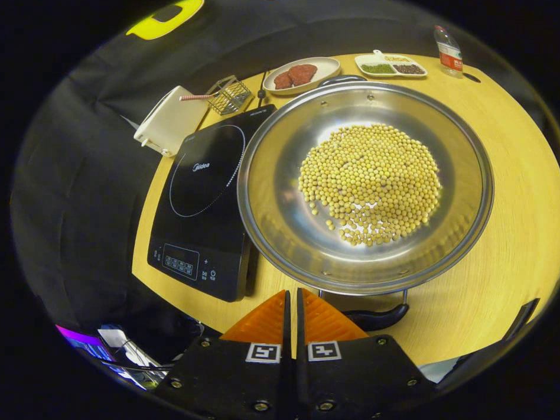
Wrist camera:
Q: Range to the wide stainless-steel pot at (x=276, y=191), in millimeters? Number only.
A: 234
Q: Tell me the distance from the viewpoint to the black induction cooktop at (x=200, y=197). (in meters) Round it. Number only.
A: 0.30
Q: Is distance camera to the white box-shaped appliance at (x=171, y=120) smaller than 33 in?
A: Yes
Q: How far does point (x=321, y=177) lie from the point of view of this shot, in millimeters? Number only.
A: 229
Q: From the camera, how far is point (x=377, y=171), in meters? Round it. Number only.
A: 0.20
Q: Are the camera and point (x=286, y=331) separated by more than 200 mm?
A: No
